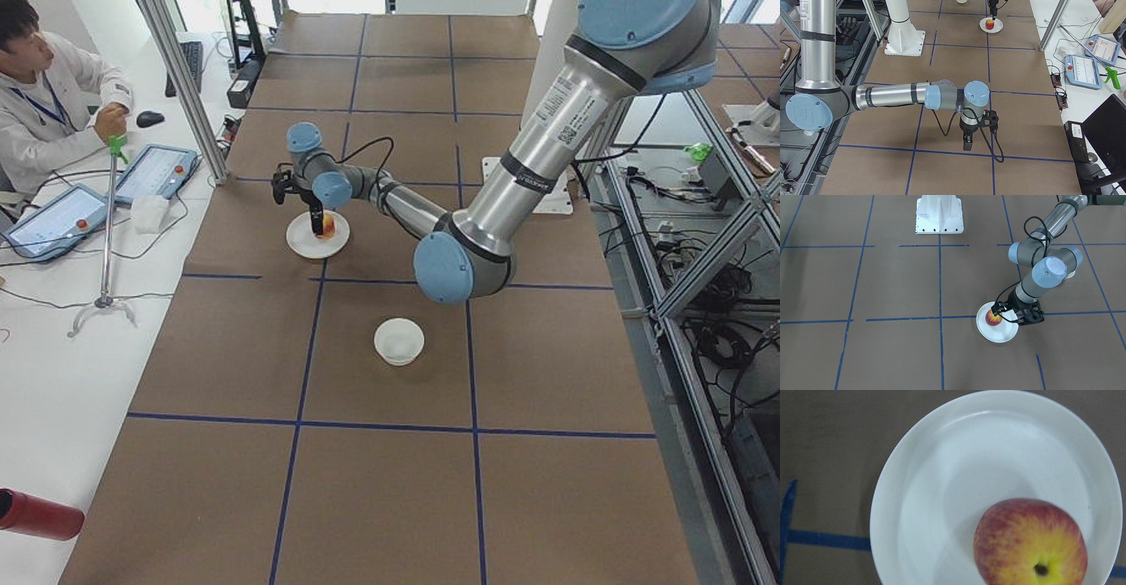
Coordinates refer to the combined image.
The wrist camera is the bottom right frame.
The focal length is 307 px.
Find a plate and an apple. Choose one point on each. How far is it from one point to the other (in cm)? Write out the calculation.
Plate: pixel (948, 516), depth ≈ 23.1 cm
Apple: pixel (1030, 556), depth ≈ 20.8 cm
Gap across the image ≈ 6.0 cm
Depth gap = 23.1 - 20.8 = 2.3 cm
Straight-line distance = √(gap across the image² + depth gap²) = √(6.0² + 2.3²) = 6.4 cm
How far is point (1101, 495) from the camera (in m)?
0.245
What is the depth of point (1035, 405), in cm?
23.3
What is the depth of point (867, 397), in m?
0.224
